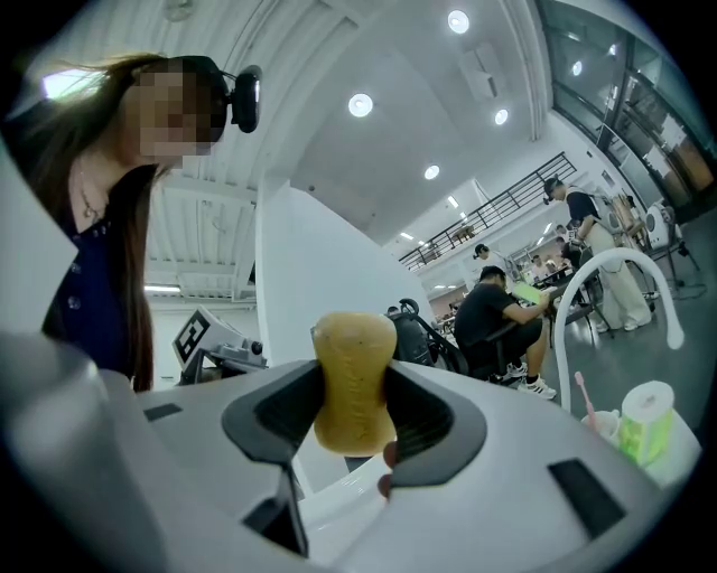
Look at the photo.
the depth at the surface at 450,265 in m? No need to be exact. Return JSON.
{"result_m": 5.3}

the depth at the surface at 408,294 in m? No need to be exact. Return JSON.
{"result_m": 3.5}

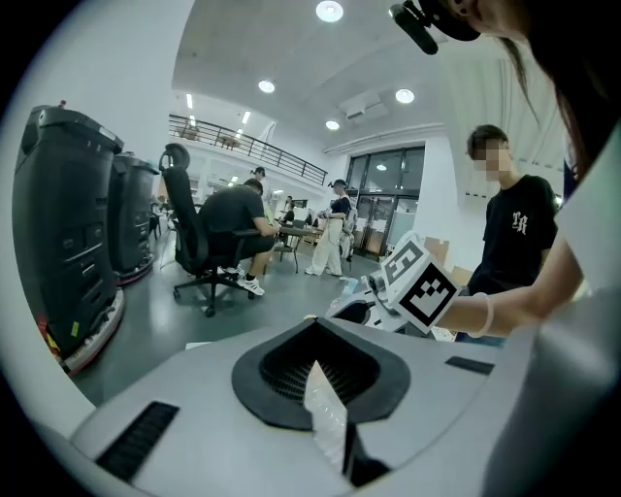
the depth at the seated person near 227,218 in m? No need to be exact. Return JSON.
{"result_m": 0.9}

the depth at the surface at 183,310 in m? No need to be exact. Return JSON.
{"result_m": 0.8}

